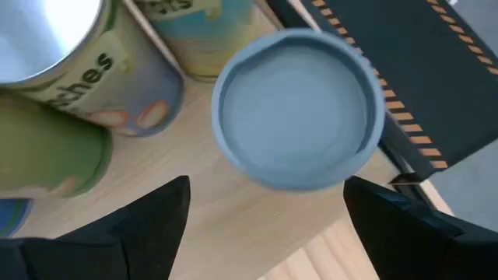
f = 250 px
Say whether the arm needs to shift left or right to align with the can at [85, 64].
From what I can see, left.
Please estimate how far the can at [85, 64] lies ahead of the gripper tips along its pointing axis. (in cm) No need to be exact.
It's 1 cm.
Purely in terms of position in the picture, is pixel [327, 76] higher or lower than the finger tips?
Pixel [327, 76] is higher in the picture.
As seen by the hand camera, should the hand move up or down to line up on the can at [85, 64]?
Looks like up.
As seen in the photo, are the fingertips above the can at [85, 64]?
No.
